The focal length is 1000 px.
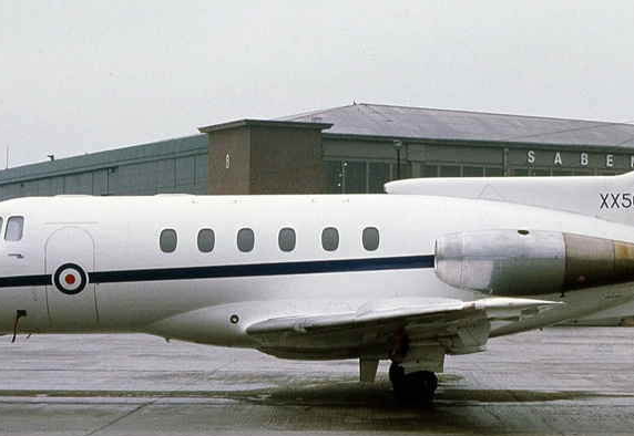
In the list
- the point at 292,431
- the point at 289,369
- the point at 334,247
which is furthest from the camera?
the point at 289,369

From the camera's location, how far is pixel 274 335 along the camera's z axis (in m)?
14.4

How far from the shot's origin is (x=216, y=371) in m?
21.1

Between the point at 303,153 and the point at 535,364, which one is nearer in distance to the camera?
the point at 535,364

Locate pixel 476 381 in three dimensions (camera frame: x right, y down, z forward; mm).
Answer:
(3015, 3099, 18816)

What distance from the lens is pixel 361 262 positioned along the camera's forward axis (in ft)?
49.3

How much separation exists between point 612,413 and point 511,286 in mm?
2470

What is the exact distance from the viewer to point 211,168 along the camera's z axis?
156 ft

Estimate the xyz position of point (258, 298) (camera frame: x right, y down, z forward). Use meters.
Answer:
(-0.87, 1.20, 15.06)

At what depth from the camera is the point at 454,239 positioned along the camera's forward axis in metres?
14.4

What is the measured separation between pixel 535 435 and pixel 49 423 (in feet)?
20.9

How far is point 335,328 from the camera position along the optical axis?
13.5 m

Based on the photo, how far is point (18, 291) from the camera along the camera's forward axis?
15.4 metres

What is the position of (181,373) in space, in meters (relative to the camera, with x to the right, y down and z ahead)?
(-2.78, 3.19, 20.63)

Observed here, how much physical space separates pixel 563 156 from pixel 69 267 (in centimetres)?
4533

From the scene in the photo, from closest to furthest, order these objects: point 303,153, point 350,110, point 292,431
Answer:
point 292,431, point 303,153, point 350,110

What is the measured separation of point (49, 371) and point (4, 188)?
174 ft

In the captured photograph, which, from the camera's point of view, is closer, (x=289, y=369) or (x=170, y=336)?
(x=170, y=336)

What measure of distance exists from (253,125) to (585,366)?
24852mm

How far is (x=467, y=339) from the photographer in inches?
541

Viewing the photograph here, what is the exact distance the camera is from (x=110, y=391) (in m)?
17.2

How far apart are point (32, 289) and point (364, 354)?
5120mm

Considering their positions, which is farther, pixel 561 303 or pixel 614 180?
pixel 614 180
